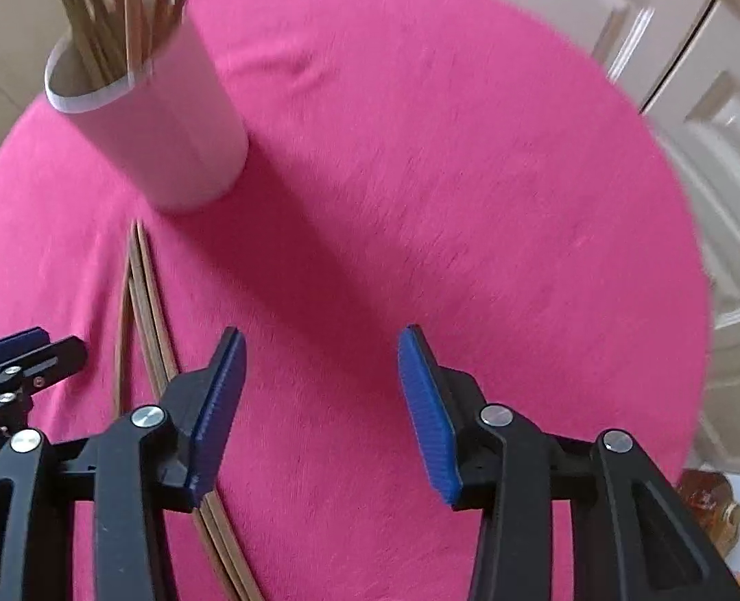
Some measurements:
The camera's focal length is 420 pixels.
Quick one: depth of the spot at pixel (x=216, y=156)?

About 21.1 centimeters.

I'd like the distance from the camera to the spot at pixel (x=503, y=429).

Approximately 8.2 centimeters.

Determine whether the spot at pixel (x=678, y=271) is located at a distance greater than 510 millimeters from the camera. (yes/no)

no

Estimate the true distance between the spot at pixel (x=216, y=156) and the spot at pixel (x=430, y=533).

My estimate is 23.2 centimeters.

